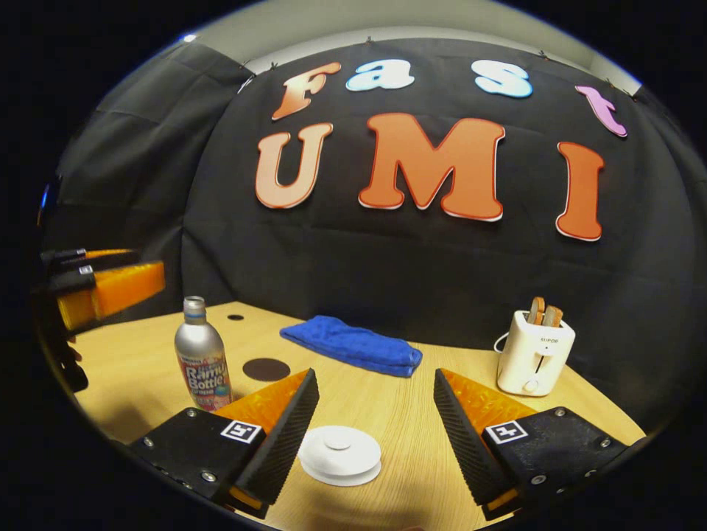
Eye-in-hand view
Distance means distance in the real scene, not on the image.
distance the spot at pixel (517,232) to the spot at pixel (222,207) = 953 millimetres
estimated depth of the spot at pixel (517,232) = 445 millimetres
the spot at pixel (392,229) range from camera = 565 millimetres
d(the spot at pixel (283,240), the spot at pixel (463,263)) = 502 millimetres
the spot at pixel (222,207) camera distance = 777 millimetres
direct distance the spot at pixel (388,414)–the spot at pixel (392,229) = 452 millimetres
